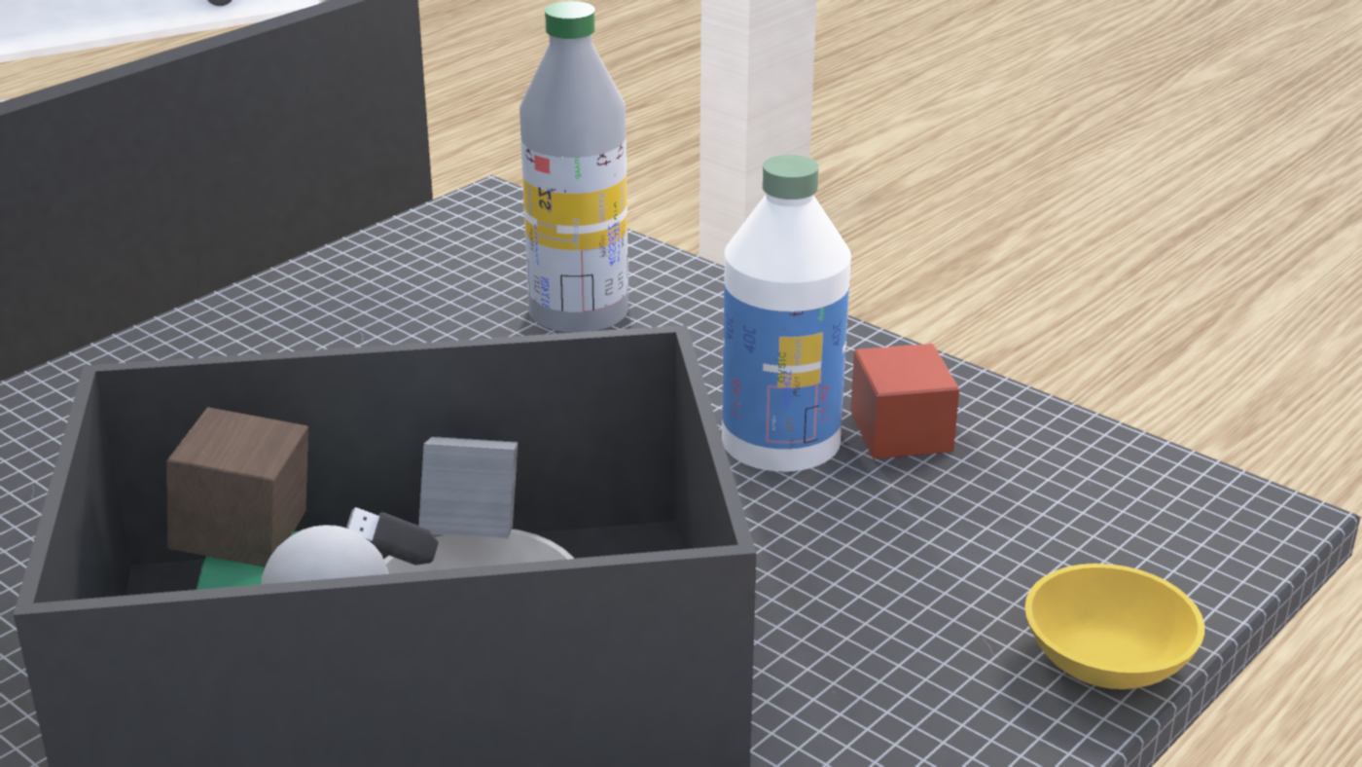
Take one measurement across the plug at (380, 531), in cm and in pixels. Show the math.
Real size: about 4.2 cm
Endpoints: (349, 520), (435, 552)
Size in pixels = sqrt((435 - 349)^2 + (552 - 520)^2) = 92 px
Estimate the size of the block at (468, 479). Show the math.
Real size: about 4.6 cm
Endpoints: (465, 536), (471, 440)
Size in pixels = sqrt((471 - 465)^2 + (536 - 440)^2) = 96 px
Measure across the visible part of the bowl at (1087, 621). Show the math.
Real size: about 8.3 cm
Endpoints: (1025, 609), (1200, 644)
Size in pixels = sqrt((1200 - 1025)^2 + (644 - 609)^2) = 178 px
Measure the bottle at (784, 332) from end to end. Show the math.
Real size: about 18.0 cm
Endpoints: (780, 470), (790, 155)
Size in pixels = sqrt((790 - 780)^2 + (470 - 155)^2) = 315 px
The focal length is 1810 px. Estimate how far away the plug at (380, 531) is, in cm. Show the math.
Depth = focal length * real size / size in pixels = 1810 * 4.2 / 92 = 82.6 cm
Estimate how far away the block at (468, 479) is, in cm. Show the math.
Depth = focal length * real size / size in pixels = 1810 * 4.6 / 96 = 86.7 cm
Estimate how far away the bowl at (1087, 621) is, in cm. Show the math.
Depth = focal length * real size / size in pixels = 1810 * 8.3 / 178 = 84.4 cm
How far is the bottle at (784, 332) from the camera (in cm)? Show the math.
Depth = focal length * real size / size in pixels = 1810 * 18.0 / 315 = 103.4 cm
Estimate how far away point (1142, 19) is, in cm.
382.7
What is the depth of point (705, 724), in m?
0.80
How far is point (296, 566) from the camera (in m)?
0.78
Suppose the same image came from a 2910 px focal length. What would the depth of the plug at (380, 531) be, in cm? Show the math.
Depth = focal length * real size / size in pixels = 2910 * 4.2 / 92 = 132.8 cm
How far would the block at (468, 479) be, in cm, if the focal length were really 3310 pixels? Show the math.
Depth = focal length * real size / size in pixels = 3310 * 4.6 / 96 = 158.6 cm
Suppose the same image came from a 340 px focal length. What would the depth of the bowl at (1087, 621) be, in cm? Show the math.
Depth = focal length * real size / size in pixels = 340 * 8.3 / 178 = 15.9 cm
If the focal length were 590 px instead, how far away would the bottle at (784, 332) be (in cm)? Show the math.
Depth = focal length * real size / size in pixels = 590 * 18.0 / 315 = 33.7 cm
